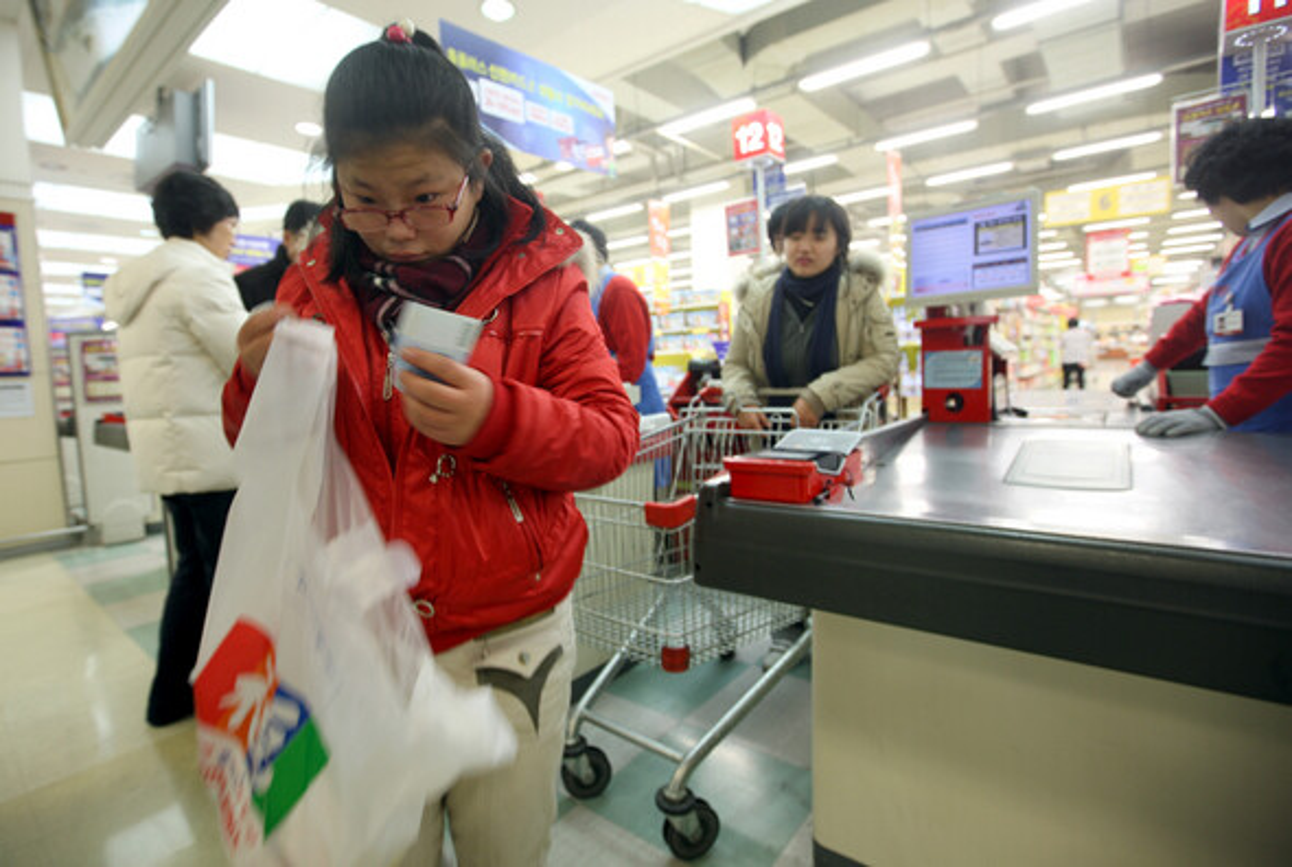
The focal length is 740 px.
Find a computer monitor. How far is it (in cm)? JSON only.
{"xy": [973, 252], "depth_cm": 167.0}
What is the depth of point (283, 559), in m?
0.663
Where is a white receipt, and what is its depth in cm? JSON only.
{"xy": [434, 333], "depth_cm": 67.1}
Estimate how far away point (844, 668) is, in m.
1.155
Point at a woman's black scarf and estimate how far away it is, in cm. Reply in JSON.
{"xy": [820, 329], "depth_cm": 194.3}
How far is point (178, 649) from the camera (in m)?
1.926
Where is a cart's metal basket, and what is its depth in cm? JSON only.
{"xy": [662, 552], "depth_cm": 146.3}
